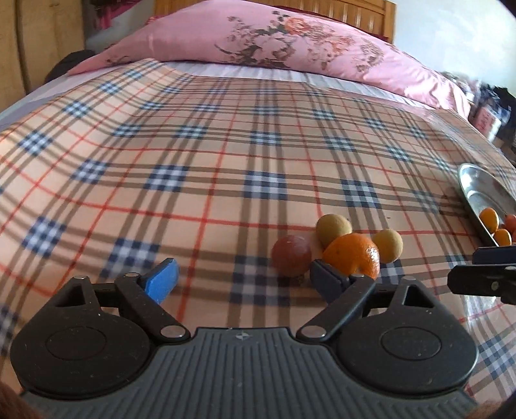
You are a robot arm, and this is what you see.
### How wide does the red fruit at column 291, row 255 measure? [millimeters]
Roughly 27 mm.

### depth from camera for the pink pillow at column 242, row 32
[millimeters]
That's 601 mm.

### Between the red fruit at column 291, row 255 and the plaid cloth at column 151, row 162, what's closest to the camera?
I'd say the red fruit.

